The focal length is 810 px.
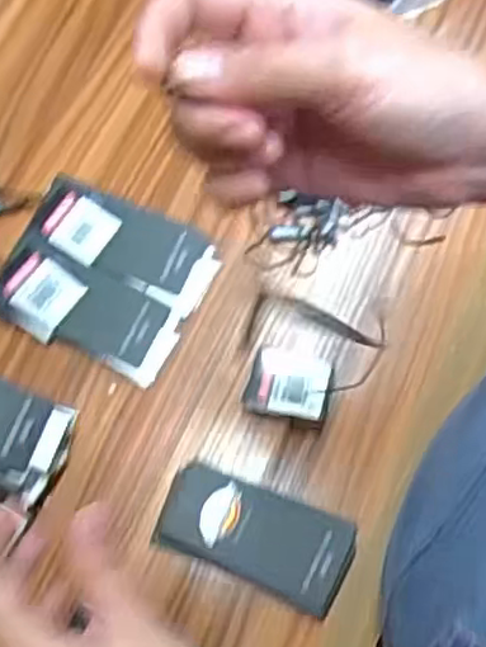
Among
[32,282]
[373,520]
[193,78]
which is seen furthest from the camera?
[32,282]

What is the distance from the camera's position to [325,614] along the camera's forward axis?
1.559 ft

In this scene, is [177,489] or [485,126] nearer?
[485,126]

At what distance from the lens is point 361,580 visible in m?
0.480

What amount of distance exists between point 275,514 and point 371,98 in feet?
0.969

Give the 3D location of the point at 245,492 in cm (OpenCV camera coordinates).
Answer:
(0.2, 10.4, 49.0)

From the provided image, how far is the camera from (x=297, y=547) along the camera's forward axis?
1.563ft

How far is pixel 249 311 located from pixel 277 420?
75 millimetres

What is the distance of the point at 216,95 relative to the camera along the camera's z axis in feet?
0.870

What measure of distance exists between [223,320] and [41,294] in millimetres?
120

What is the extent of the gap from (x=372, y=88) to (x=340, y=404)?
285mm

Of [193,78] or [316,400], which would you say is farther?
[316,400]

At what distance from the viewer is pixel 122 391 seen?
0.526 meters

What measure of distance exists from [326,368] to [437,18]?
27.2 cm

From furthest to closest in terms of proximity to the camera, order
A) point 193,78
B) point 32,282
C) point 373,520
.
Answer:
point 32,282 → point 373,520 → point 193,78

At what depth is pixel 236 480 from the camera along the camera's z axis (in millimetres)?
496

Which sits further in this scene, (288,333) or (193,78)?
(288,333)

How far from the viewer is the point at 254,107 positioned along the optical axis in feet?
0.877

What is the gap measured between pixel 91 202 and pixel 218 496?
21.5 centimetres

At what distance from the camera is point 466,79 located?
0.266 m

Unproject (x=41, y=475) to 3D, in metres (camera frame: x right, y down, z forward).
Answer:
(-0.120, 0.091, 0.486)

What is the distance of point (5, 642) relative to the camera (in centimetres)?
28.3

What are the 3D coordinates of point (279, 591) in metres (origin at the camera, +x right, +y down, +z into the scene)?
(0.022, 0.161, 0.473)
